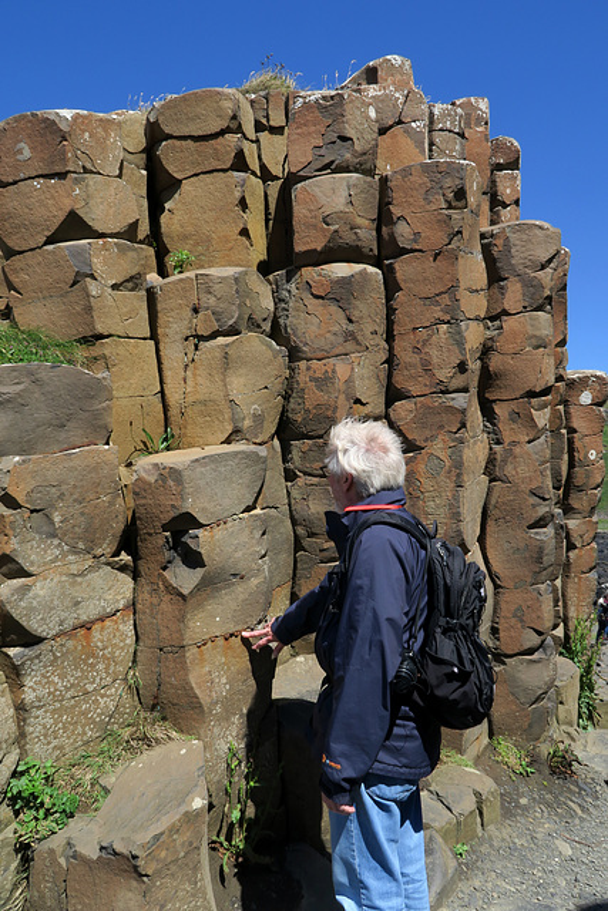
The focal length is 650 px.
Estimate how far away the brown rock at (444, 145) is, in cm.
648.4
